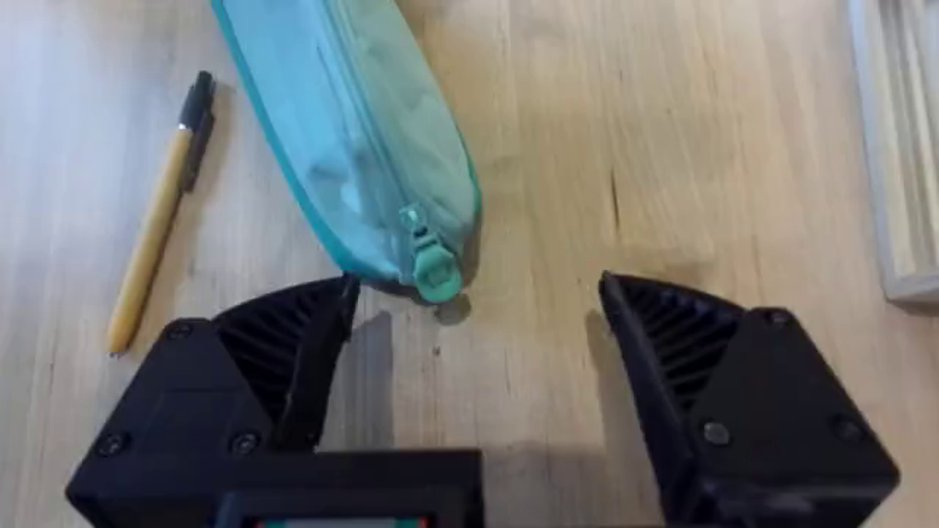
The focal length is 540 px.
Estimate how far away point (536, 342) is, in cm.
25.4
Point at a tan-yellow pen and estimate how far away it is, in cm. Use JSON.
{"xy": [154, 220], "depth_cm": 26.4}
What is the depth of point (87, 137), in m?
0.285
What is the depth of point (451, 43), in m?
0.296
